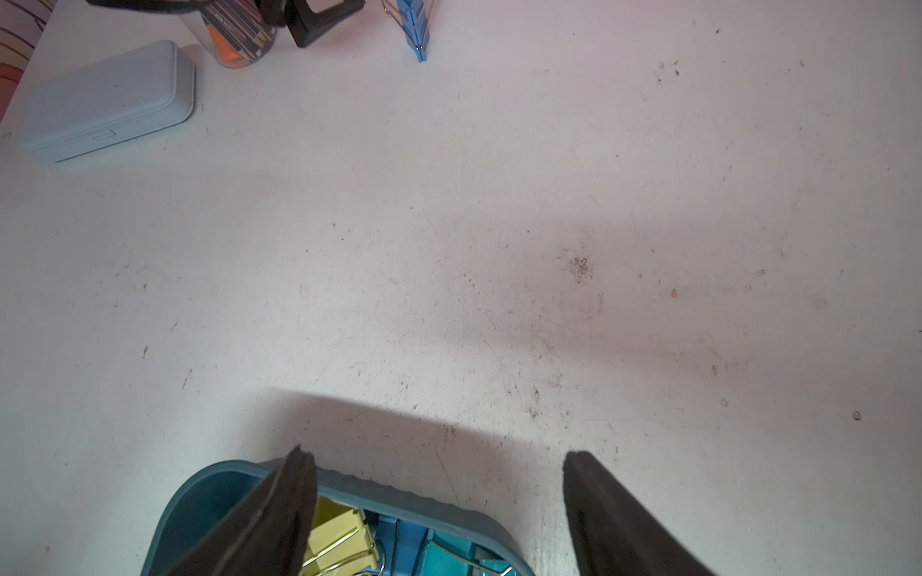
### Under 10 centimetres from my fingertips to the blue binder clip? Return a boolean.
False

